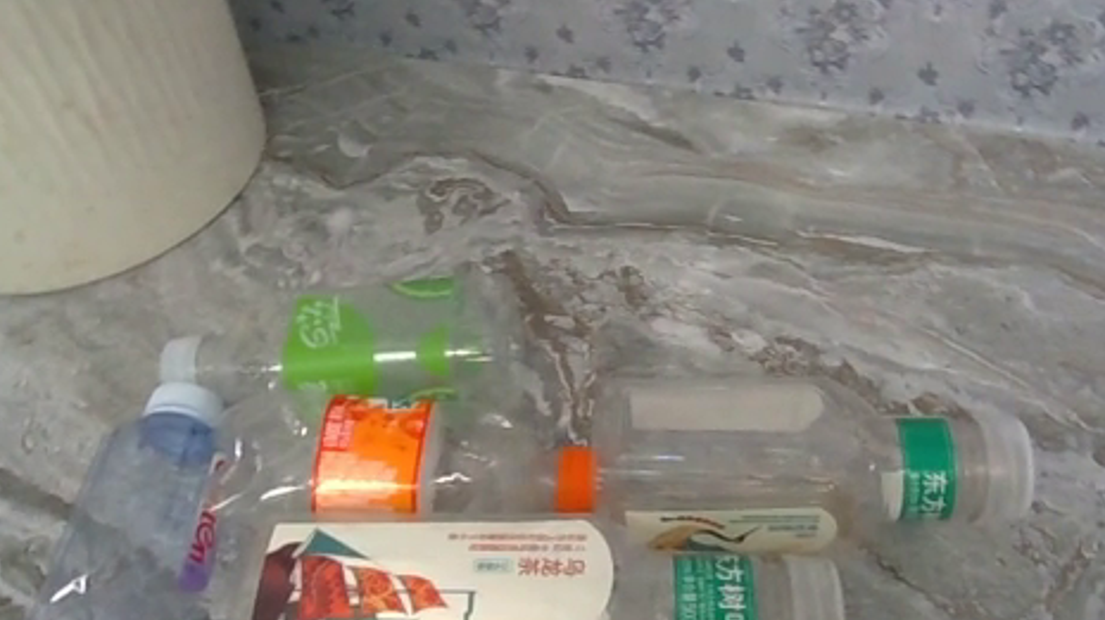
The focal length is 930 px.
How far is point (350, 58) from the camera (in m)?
0.656
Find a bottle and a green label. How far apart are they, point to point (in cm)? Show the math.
Bottle: at (504, 611), depth: about 29.7 cm
Green label: at (716, 590), depth: about 31.0 cm
Offset across the image: about 7.0 cm
Depth offset = 31.0 - 29.7 = 1.3 cm
Total distance = sqrt(offset across the image^2 + depth offset^2) = sqrt(7.0^2 + 1.3^2) = 7.1 cm
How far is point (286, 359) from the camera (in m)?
0.391
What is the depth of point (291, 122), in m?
0.608
